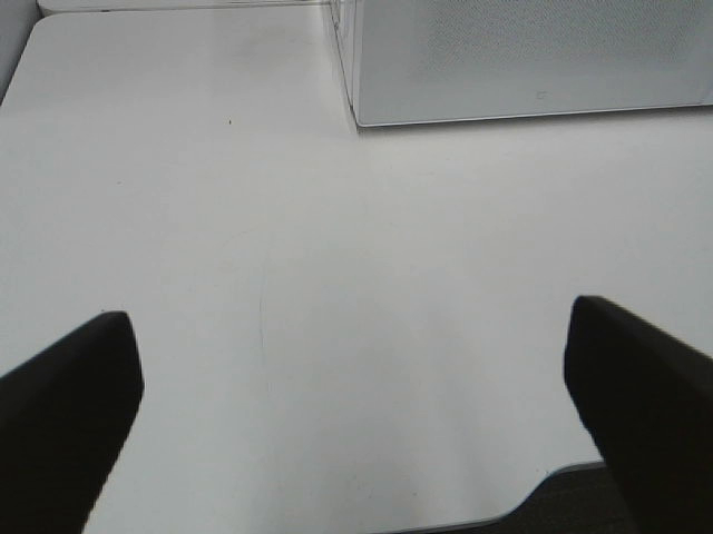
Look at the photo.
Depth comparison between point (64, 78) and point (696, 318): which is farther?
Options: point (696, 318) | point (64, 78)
point (64, 78)
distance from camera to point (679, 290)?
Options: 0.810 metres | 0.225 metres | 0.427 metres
0.427 metres
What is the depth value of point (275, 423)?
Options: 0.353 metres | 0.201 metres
0.353 metres
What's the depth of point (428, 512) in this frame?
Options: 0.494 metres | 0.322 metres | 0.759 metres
0.322 metres
